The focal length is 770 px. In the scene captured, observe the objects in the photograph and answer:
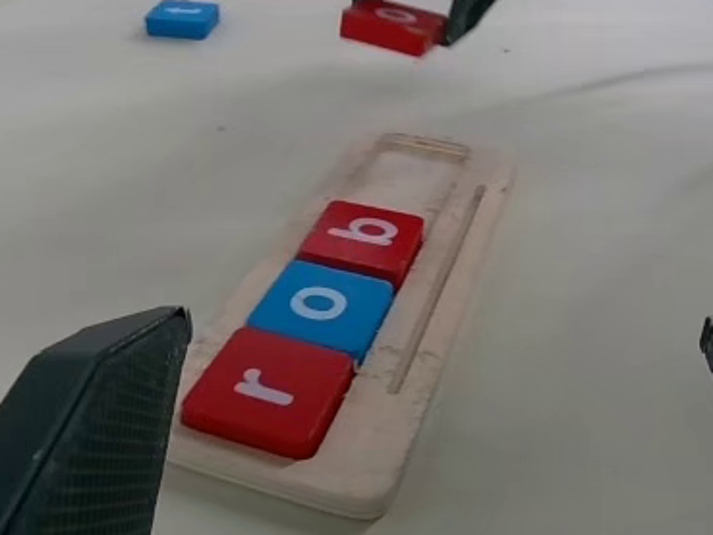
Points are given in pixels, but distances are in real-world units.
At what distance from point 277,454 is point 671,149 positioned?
0.23 meters

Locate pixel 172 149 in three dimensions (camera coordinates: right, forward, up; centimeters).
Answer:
(-7.0, 29.9, 4.5)

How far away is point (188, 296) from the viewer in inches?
8.88

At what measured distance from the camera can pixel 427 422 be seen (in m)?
0.19

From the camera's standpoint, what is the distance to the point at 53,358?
0.08 m

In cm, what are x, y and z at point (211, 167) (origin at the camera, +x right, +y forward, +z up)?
(-5.4, 28.9, 3.7)

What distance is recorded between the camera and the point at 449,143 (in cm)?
30.4

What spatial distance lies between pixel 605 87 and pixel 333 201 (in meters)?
0.18

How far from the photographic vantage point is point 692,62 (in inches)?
15.56

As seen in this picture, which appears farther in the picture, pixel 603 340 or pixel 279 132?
pixel 279 132

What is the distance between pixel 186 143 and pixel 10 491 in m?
0.25

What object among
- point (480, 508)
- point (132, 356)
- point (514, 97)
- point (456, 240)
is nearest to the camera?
point (132, 356)

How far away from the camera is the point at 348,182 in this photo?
280 mm

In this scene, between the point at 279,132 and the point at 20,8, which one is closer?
the point at 279,132

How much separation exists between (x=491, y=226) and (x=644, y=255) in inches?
2.03

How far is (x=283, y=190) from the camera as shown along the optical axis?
0.28 m

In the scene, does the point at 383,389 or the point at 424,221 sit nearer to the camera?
the point at 383,389

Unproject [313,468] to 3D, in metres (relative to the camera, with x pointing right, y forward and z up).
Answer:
(-0.009, 0.171, -0.045)

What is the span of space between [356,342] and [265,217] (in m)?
0.08

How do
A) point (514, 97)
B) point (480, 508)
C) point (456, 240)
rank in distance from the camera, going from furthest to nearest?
point (514, 97), point (456, 240), point (480, 508)

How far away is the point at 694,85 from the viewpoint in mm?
372

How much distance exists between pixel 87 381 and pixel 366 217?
0.18 metres

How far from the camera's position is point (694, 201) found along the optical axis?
0.28 metres
